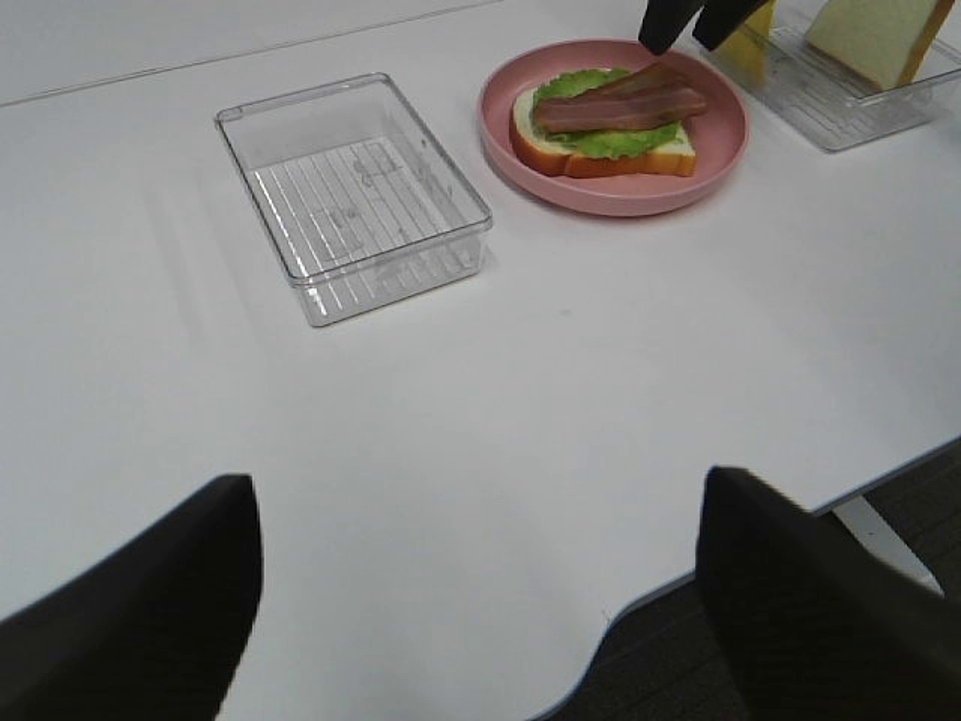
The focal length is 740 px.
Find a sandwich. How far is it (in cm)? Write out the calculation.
Location: (595, 120)
Edge pixels: (511, 122), (683, 119)
Apparent span = √((683 - 511)² + (122 - 119)²) = 172 px
Physical span ≈ 13.2 cm
Distance = focal length · physical span / apparent span = 740 · 13.2 / 172 = 56.8 cm
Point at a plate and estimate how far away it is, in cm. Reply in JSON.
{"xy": [718, 131], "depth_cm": 58.8}
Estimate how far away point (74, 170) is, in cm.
56.5
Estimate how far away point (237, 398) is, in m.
0.433
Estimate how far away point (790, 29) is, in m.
0.715
